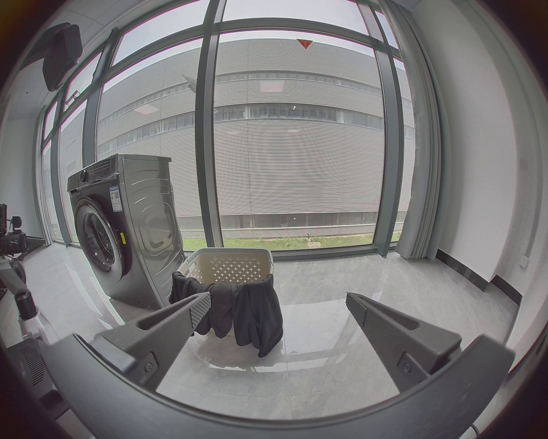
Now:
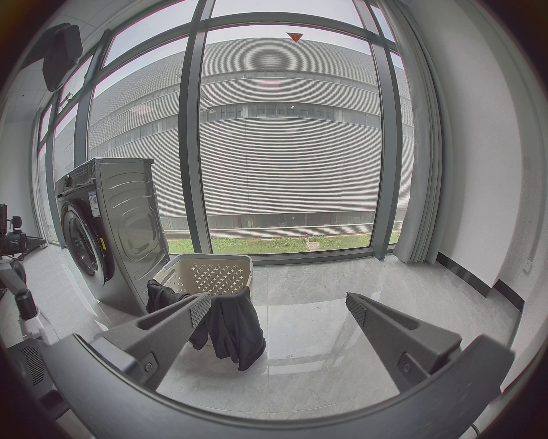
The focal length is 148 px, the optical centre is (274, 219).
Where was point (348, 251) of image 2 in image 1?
[352, 248]
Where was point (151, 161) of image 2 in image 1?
[169, 159]
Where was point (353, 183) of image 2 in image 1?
[358, 184]
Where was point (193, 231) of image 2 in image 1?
[207, 229]
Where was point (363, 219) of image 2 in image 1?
[364, 220]
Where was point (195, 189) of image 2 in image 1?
[210, 188]
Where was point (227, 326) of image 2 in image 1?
[252, 312]
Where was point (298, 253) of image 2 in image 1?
[304, 249]
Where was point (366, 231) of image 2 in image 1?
[367, 232]
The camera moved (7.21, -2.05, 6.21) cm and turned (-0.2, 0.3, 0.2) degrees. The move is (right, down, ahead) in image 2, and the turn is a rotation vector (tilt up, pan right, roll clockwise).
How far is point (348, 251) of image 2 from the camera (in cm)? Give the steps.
In image 1: (352, 248)
Lens distortion: too large to triangulate
Depth by eye ~ 120.2 cm
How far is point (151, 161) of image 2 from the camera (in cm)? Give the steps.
In image 1: (169, 159)
Lens distortion: too large to triangulate
Depth by eye ~ 67.8 cm
